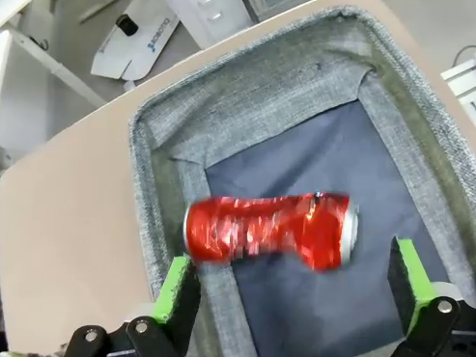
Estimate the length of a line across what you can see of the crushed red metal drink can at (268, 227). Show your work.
Physical span: about 12.6 cm
Opposite edges: (183, 222), (356, 233)
Span in pixels = sqrt((356 - 183)^2 + (233 - 222)^2) = 173 px
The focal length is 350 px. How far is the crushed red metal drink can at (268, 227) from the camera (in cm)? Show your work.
Depth = focal length * physical span / span in pixels = 350 * 12.6 / 173 = 25.5 cm
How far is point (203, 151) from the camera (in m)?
0.33
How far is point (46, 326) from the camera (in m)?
0.34
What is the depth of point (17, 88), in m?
1.74
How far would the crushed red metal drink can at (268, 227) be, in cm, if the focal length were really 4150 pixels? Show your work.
Depth = focal length * physical span / span in pixels = 4150 * 12.6 / 173 = 302.3 cm
